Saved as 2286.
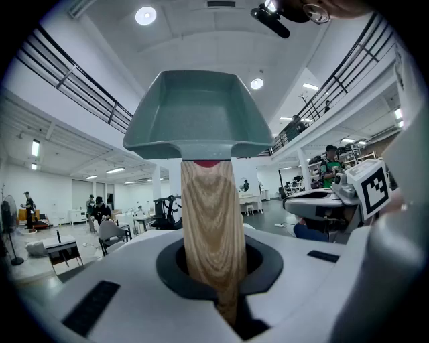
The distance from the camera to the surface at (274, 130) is 7.19 meters.
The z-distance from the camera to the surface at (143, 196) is 6.31 meters.
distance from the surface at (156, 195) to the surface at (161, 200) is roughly 0.65 meters
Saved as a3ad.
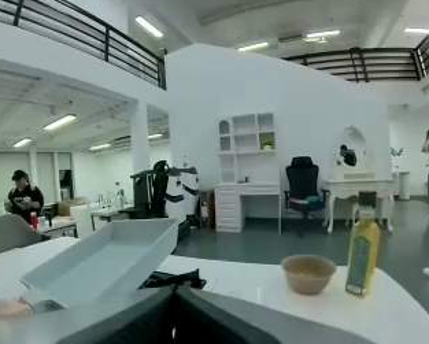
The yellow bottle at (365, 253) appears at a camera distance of 0.34 meters.
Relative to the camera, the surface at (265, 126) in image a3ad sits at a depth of 3.41 meters.
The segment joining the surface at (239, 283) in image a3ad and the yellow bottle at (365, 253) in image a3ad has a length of 0.27 meters.
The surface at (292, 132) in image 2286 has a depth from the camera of 3.64 meters.
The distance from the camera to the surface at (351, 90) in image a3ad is 3.03 meters.
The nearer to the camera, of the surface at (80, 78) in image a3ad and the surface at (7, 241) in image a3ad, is the surface at (7, 241) in image a3ad.
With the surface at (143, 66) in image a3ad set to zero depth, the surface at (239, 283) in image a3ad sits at -3.57 meters.
